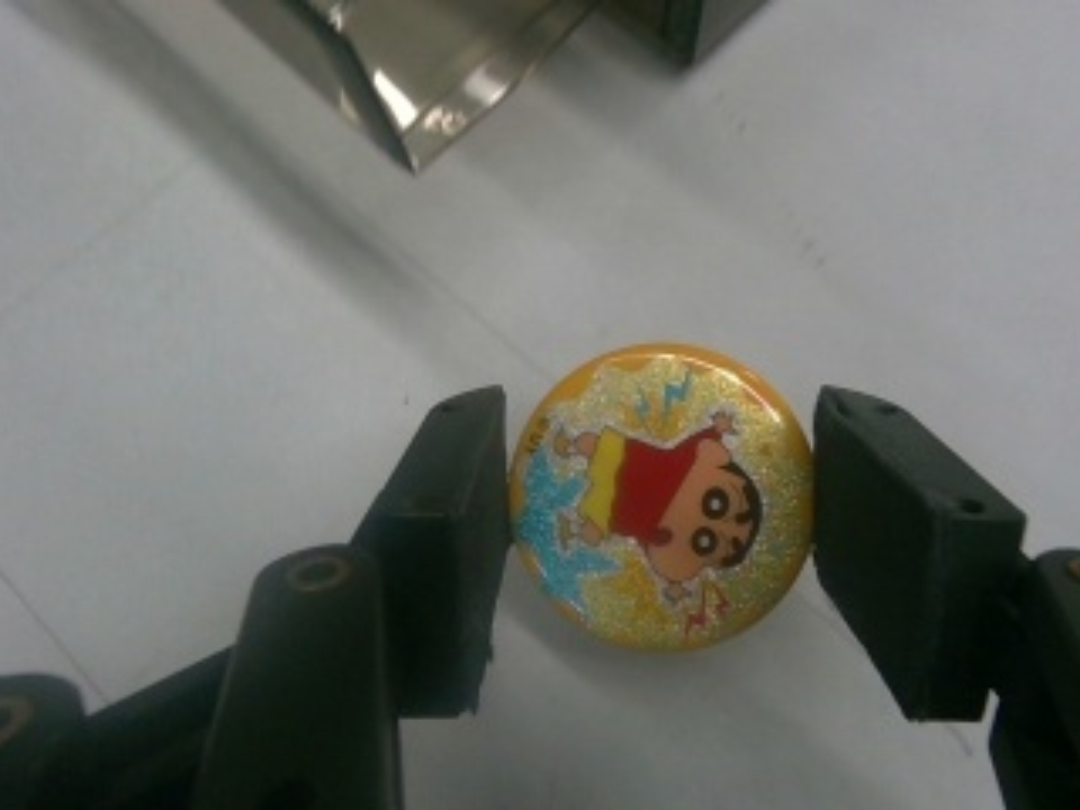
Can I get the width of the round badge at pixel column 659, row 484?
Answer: Looks like 37 millimetres.
